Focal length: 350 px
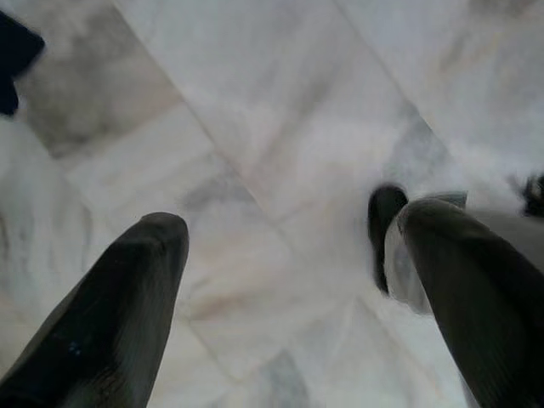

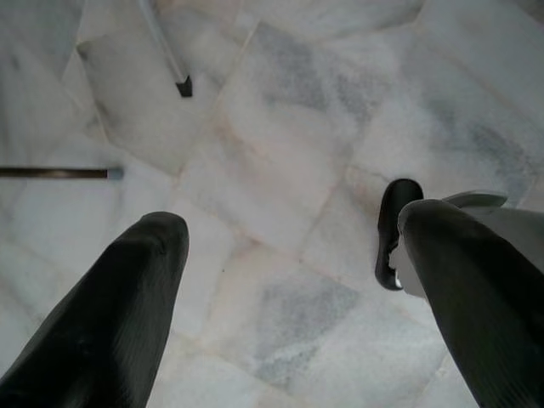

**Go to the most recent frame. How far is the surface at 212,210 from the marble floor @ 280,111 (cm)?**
21.8

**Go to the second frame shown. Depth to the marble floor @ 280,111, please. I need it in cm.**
60.9

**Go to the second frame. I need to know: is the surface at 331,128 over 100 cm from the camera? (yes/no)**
No.

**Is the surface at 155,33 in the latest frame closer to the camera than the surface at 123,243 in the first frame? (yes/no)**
No.

